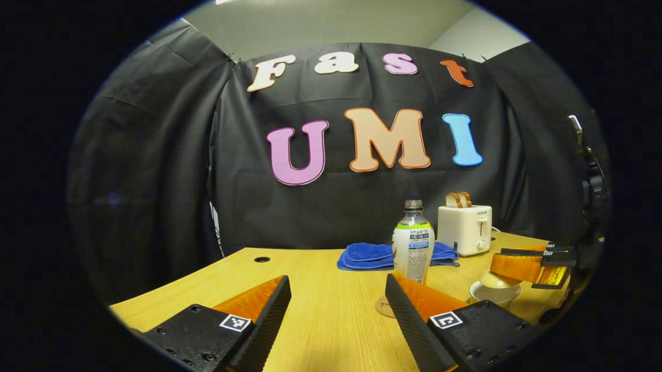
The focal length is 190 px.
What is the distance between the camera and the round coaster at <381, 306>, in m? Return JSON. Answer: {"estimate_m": 0.226}
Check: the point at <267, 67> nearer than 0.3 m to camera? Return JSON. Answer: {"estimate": false}
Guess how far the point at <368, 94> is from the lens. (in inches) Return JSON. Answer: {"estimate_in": 28.3}
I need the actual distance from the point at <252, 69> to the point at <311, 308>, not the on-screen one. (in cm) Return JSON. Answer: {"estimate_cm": 122.1}
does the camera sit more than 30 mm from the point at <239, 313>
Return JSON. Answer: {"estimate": true}
